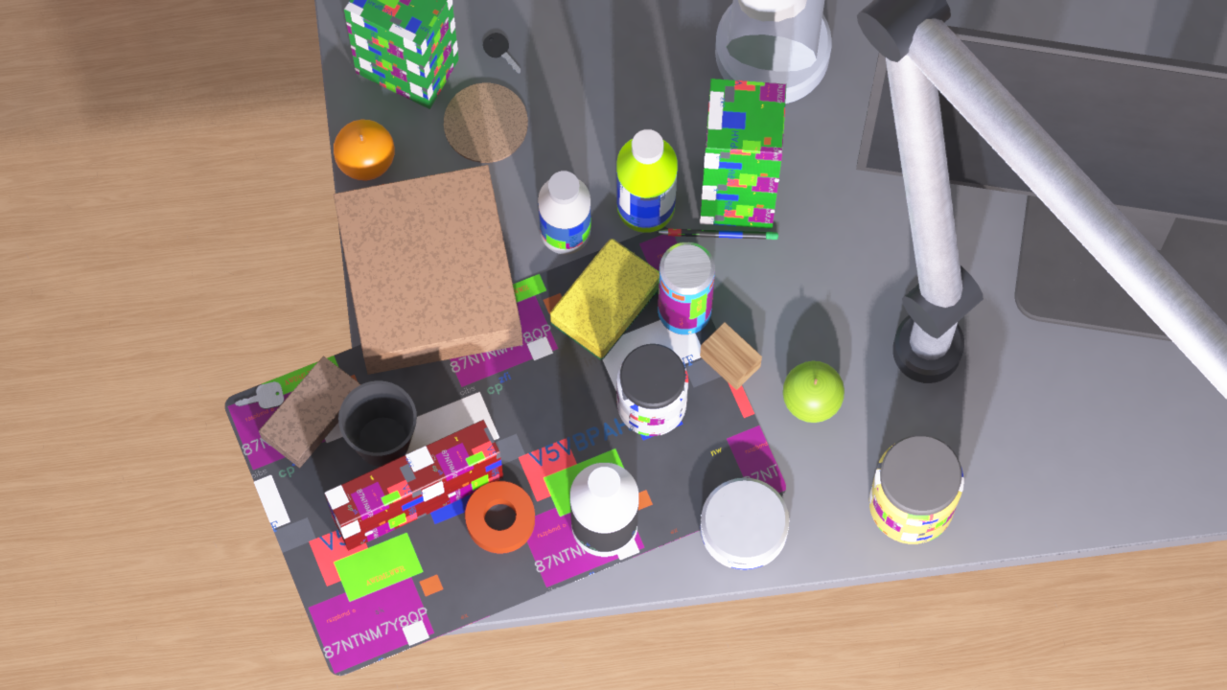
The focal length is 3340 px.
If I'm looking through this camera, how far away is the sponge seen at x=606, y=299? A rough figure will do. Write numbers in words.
three hundred twenty-nine centimetres
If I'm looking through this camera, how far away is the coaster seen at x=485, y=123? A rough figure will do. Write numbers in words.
three hundred thirty-seven centimetres
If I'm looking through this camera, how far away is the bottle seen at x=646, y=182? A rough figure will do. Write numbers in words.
three hundred twenty-two centimetres
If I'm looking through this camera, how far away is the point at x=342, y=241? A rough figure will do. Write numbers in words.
three hundred twenty-eight centimetres
